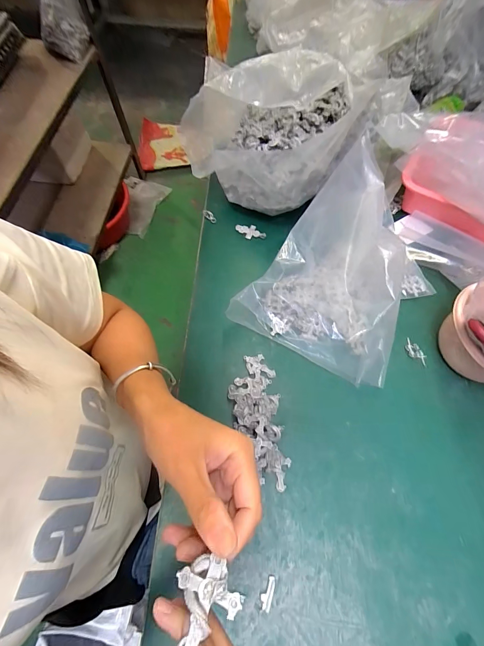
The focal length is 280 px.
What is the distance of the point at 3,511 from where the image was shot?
18.2cm

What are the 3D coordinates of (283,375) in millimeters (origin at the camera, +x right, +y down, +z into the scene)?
(62, 78, 420)

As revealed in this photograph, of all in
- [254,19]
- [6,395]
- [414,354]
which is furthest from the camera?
[254,19]

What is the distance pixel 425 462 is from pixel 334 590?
0.630 feet

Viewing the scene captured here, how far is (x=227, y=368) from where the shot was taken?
0.423m

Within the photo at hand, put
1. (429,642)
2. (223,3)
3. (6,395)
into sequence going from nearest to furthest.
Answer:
(6,395) < (429,642) < (223,3)

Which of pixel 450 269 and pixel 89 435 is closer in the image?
pixel 89 435

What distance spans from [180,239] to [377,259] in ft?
3.969

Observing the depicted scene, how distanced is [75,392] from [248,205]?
421mm

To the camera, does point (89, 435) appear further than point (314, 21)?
No

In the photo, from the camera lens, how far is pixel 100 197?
4.389 feet

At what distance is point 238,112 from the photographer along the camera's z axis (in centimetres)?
60.8

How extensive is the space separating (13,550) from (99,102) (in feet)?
8.824

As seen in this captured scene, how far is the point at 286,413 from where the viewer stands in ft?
1.311

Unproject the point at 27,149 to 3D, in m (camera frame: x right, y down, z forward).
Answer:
(-0.716, -0.579, 0.943)

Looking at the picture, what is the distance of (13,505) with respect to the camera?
18.6 centimetres

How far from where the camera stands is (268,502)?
352mm

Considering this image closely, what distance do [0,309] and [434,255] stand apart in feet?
1.970

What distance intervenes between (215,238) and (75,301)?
32.7 centimetres

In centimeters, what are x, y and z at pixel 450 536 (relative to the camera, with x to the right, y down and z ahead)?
(25.3, 25.9, 34.4)

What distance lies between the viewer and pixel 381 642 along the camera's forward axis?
0.989 ft

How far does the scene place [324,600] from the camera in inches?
12.38

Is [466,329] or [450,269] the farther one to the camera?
[450,269]
